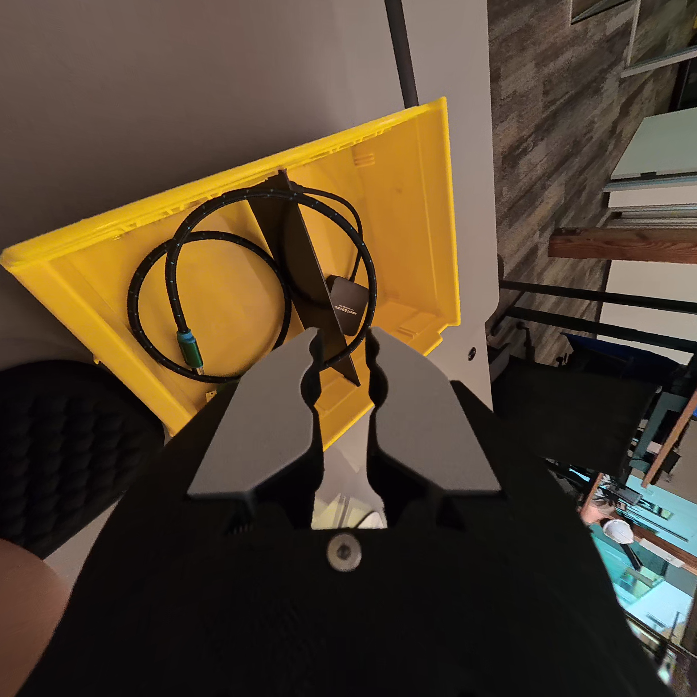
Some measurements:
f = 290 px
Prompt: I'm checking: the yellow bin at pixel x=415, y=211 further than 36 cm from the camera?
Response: no

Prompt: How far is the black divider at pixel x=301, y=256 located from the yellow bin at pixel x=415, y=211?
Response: Looks like 13.5 cm.

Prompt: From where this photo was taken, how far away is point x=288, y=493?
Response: The depth is 7.0 cm.

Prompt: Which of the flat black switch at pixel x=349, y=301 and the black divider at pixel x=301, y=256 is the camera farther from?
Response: The flat black switch, by depth.

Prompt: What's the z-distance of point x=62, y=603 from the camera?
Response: About 19.3 cm from the camera.

